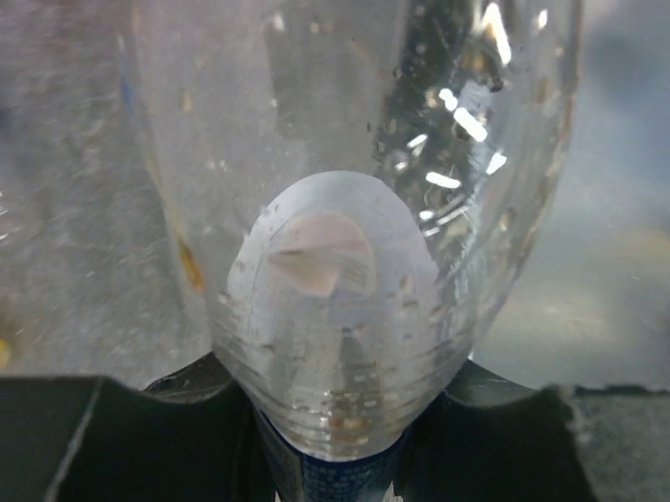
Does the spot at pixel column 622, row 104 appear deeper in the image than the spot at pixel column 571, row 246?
yes
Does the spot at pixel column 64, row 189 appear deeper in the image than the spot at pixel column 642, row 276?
no
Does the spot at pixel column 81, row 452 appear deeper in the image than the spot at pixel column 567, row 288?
no
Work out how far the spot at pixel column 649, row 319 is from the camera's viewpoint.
approx. 0.464 m
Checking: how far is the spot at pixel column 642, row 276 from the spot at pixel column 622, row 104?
approx. 0.229 m
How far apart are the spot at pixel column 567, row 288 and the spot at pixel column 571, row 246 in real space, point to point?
approx. 0.049 m
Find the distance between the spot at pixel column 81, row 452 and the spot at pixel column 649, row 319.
approx. 0.575 m
